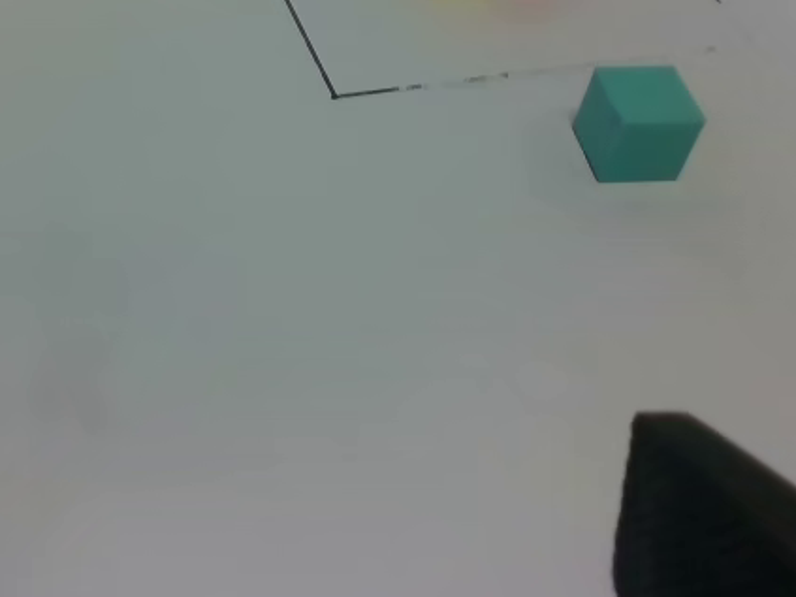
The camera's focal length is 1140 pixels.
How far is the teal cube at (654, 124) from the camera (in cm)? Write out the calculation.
Actual size ≈ 5.8 cm
Edge pixels: (573, 124), (702, 124)
Size in pixels = 702 - 573 = 129 px
Distance from the camera = focal length * actual size / size in pixels = 1140 * 5.8 / 129 = 51.3 cm
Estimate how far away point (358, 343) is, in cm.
45.0
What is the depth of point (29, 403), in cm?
42.3
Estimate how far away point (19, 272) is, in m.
0.467
